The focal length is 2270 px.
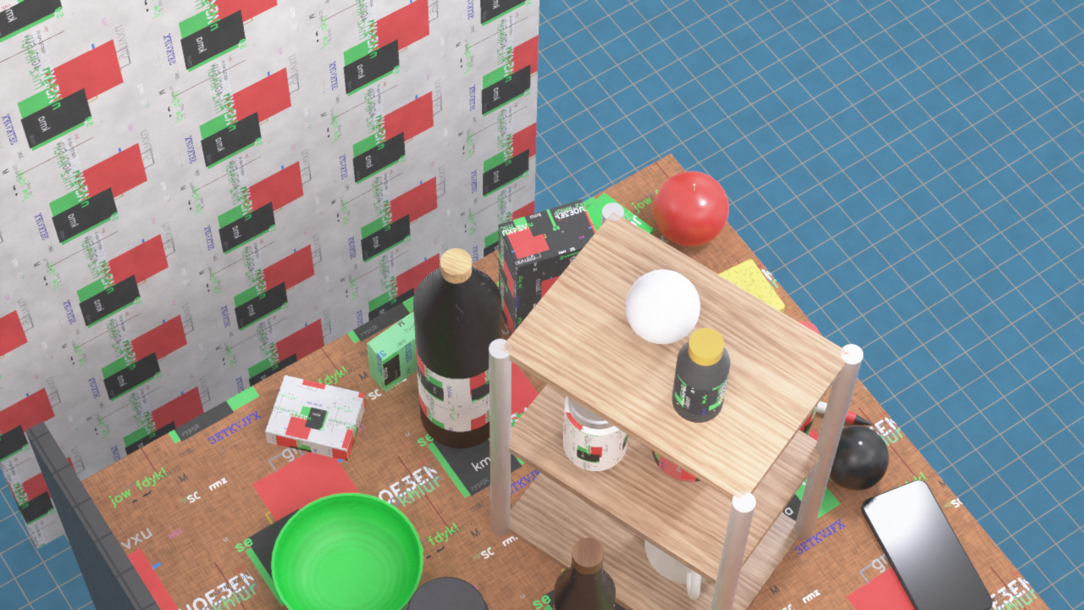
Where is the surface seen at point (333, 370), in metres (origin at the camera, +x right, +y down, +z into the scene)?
(-0.227, 0.071, 2.476)

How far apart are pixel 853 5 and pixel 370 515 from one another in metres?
1.55

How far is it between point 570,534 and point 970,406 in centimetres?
103.6

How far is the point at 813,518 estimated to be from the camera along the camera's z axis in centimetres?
233.6

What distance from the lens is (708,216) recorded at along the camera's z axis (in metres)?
2.51

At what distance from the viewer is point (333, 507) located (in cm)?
235.9

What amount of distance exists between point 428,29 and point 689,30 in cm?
94.7

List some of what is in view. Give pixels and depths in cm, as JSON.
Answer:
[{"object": "ball", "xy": [662, 307], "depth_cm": 200.7}]

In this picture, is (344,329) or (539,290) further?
(344,329)

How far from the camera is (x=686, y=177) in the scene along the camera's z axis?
2.52 metres

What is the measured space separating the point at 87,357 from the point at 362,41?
21.15 inches

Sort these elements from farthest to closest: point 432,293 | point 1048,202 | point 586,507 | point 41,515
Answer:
1. point 1048,202
2. point 41,515
3. point 586,507
4. point 432,293

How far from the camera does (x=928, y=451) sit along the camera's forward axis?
125.44 inches

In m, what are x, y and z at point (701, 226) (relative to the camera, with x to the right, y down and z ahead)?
(0.176, -0.086, 2.508)

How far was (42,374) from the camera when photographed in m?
2.77

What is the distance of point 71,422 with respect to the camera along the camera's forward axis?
2.89 m

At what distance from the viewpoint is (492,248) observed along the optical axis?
320.1 centimetres
